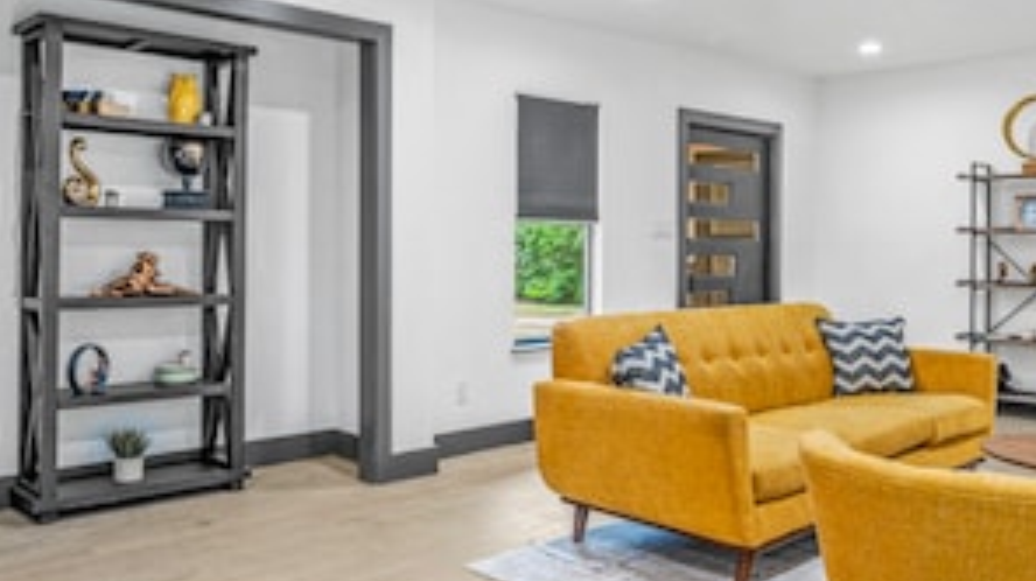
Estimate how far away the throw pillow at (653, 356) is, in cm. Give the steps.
Endpoints: (608, 371), (686, 371)
Real size ≈ 31.8 cm
Size in the image = 686 − 608 = 78 px
Focal length ≈ 1030 px
Distance = focal length × real size / size in the image = 1030 × 31.8 / 78 = 419.9 cm
